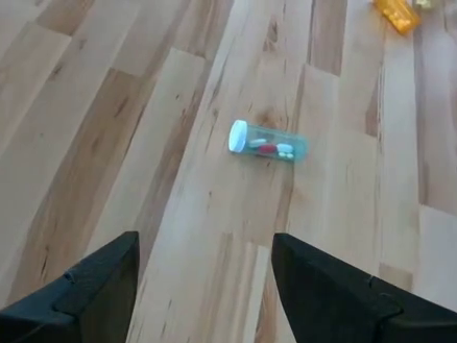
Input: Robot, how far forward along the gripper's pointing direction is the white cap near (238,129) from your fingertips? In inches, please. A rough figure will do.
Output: 7 inches more.
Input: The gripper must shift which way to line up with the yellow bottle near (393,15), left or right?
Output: From what I can see, right.
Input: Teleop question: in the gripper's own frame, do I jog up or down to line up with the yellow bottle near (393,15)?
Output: It's up in the gripper's frame.
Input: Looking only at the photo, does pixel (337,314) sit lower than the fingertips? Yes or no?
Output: Yes.
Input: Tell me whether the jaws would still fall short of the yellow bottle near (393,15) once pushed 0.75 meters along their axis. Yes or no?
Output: no
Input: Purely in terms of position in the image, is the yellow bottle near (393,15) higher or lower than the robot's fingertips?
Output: In the image, the yellow bottle near (393,15) appears higher than the robot's fingertips.
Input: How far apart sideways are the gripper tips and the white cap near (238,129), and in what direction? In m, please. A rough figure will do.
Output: 0.04 meters right or so.
